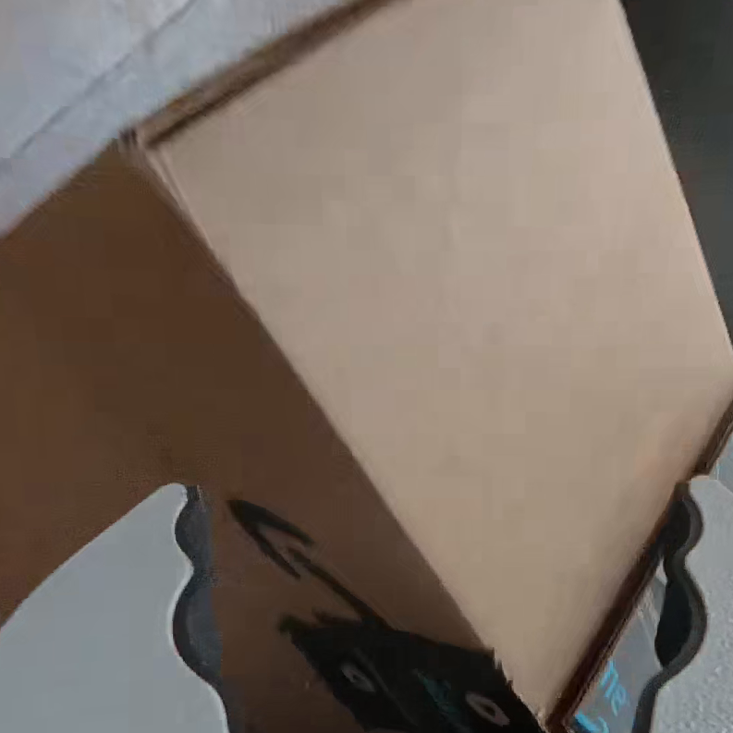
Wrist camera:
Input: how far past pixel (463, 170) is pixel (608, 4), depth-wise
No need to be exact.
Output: About 2 inches.
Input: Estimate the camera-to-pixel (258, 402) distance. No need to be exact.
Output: Estimated at 8 inches.
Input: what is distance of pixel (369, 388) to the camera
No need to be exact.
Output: It's roughly 8 inches from the lens.
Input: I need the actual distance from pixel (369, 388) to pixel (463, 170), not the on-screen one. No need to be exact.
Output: The distance is about 3 inches.
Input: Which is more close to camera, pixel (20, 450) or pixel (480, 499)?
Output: Pretty sure it's pixel (480, 499).
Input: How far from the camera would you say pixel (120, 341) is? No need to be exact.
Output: Estimated at 9 inches.
